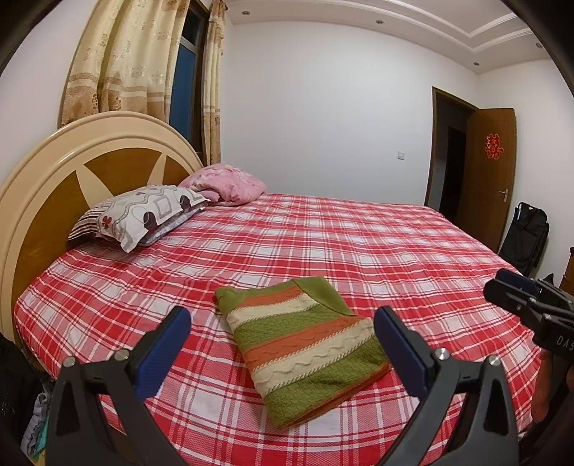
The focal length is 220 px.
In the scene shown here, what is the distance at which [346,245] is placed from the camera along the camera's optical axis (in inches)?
29.54

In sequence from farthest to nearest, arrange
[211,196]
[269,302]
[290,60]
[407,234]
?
1. [290,60]
2. [211,196]
3. [407,234]
4. [269,302]

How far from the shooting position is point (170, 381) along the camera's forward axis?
0.864 ft

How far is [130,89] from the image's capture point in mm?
771

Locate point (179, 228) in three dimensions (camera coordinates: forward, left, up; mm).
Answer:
(864, 430, 63)

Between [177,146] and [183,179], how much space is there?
0.247 metres

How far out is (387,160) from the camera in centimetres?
227.1

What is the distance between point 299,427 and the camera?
211 mm

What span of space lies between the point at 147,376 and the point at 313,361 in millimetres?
256

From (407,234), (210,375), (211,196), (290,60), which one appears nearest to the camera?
(210,375)

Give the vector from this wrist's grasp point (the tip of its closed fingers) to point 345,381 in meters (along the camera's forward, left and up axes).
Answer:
(0.117, -0.089, -0.153)

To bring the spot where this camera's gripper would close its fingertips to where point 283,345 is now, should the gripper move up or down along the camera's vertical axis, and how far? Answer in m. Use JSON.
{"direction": "down", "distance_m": 0.113}

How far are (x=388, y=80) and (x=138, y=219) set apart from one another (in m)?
2.823

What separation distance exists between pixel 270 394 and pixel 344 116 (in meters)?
2.513

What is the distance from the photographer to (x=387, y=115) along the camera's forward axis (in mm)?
2029

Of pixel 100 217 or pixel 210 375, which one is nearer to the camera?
pixel 210 375

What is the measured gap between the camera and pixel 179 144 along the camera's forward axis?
1287 mm

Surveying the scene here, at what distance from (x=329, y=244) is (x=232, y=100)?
6.347 ft

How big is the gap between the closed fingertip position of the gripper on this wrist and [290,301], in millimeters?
280

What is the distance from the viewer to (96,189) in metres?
0.723

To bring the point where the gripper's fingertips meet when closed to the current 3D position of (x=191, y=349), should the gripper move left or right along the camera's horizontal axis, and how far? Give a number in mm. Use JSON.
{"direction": "left", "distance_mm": 157}

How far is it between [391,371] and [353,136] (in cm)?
242.1

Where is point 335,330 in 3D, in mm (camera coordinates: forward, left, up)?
(320, -87, -138)

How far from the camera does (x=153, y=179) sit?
3.599 ft

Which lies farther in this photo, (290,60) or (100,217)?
(290,60)

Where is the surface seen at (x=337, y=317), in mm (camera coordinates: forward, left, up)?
(347, -96, -125)

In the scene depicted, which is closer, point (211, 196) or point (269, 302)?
point (269, 302)
